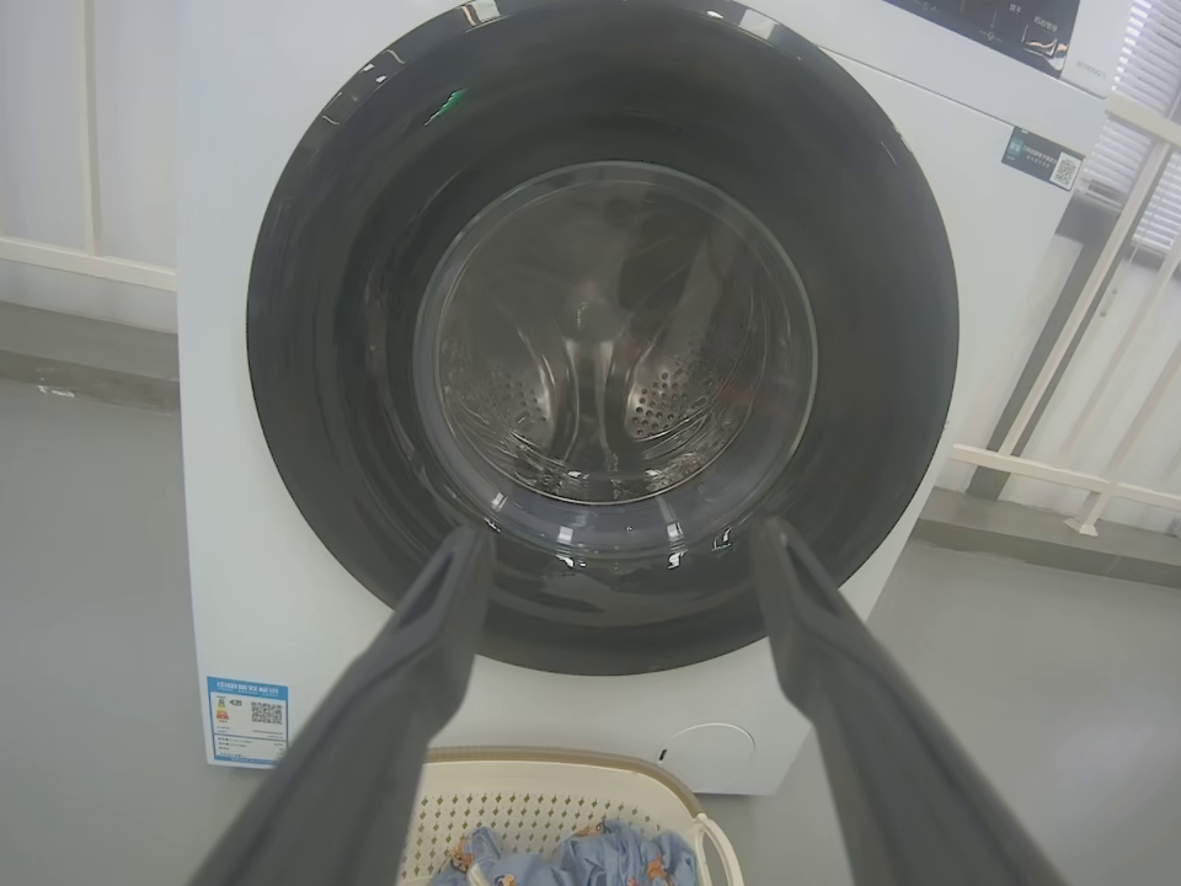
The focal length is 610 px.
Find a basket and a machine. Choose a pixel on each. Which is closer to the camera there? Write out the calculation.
Basket: pixel (536, 795), depth ~ 54.0 cm
Machine: pixel (614, 244), depth ~ 43.2 cm
Compare the depths: 43.2 < 54.0
Answer: machine
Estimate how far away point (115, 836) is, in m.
0.501
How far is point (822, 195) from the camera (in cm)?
38.2
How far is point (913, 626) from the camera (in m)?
1.158
